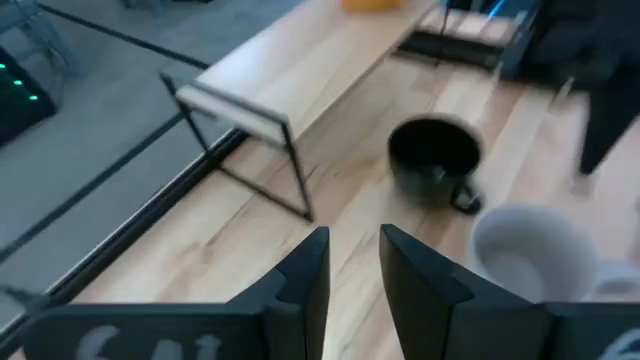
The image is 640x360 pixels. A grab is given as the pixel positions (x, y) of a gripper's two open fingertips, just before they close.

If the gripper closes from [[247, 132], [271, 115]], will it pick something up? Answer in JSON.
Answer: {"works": true}

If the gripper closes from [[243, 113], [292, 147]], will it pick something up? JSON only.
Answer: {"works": true}

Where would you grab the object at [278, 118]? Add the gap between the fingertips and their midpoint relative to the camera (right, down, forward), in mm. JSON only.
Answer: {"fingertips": [[251, 143], [290, 118]], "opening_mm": 50, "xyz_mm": [-53, -54, 334]}

